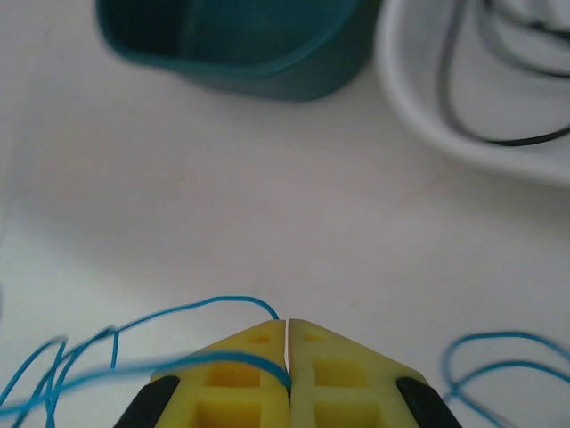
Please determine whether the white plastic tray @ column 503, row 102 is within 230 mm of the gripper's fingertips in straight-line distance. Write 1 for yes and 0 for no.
1
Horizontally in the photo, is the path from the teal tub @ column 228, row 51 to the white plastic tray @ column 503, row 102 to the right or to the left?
Right.
